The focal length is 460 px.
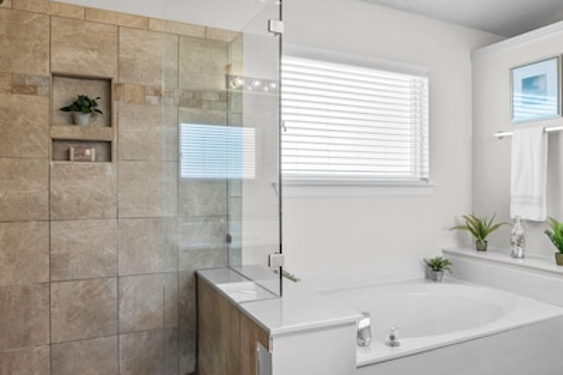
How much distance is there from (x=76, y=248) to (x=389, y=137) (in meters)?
2.01

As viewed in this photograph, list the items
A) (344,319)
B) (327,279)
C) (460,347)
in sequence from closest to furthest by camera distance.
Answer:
1. (344,319)
2. (460,347)
3. (327,279)

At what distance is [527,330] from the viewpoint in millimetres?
2245

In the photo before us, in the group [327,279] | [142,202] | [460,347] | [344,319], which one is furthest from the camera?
[327,279]

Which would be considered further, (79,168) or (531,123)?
(531,123)

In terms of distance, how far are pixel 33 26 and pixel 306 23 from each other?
147cm

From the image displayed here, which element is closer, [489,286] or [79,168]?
[79,168]

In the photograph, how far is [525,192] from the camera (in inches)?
116

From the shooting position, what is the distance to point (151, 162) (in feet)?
8.19

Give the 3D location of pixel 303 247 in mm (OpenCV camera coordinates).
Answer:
(144, 372, 2873)

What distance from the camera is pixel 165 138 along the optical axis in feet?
6.95

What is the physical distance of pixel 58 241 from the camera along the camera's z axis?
2342 mm

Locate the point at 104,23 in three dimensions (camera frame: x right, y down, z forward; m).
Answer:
(-0.88, -0.83, 2.40)

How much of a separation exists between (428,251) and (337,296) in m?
0.91

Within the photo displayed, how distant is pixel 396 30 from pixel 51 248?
2501 millimetres

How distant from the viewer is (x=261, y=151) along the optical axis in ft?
6.35

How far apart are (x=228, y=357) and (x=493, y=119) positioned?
256cm

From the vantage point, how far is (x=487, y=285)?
2985 mm

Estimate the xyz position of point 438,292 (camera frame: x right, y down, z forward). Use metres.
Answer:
(1.03, 0.69, 2.93)

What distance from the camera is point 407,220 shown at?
10.5 ft

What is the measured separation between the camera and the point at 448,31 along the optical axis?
3.34 meters

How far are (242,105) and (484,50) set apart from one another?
2.34 meters

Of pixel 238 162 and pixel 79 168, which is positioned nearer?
pixel 238 162
